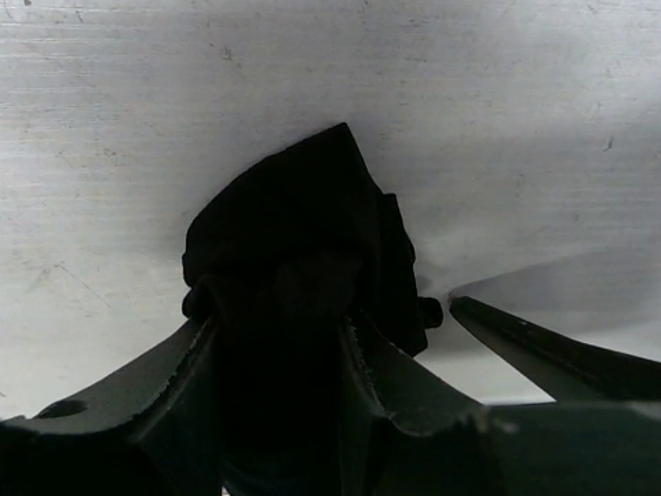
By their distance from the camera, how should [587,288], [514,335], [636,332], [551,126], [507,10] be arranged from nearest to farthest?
[507,10] < [551,126] < [514,335] < [587,288] < [636,332]

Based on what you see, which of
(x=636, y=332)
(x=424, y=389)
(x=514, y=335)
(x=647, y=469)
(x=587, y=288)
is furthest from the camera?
(x=636, y=332)

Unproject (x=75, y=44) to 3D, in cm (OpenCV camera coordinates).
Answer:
(-5.0, -3.9, 10.2)

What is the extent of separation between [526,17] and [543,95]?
2.2 centimetres

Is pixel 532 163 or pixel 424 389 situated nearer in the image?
pixel 424 389

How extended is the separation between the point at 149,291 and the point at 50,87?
0.226 feet

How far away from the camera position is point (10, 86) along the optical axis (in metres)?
0.106

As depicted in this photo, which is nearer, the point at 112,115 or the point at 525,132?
the point at 112,115

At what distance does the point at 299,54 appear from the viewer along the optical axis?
0.362 feet

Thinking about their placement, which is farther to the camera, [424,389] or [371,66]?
[371,66]

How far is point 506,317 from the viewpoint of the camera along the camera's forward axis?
0.546 feet

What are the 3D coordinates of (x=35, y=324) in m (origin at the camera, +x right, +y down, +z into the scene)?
(-0.091, 0.024, 0.163)

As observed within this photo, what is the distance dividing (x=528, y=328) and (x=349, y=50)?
97 mm

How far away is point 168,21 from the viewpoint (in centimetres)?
10.1

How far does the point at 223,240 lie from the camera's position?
0.440 feet

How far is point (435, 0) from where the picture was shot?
106mm

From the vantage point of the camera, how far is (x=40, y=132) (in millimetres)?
115

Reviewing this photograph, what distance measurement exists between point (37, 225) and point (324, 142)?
0.249 ft

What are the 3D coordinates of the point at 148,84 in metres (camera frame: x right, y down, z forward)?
(-0.038, -0.034, 0.110)

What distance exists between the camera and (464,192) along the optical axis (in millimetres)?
147

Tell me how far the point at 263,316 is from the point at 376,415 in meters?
0.059

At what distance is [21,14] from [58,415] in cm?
7.4

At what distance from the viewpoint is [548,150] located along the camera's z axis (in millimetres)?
140
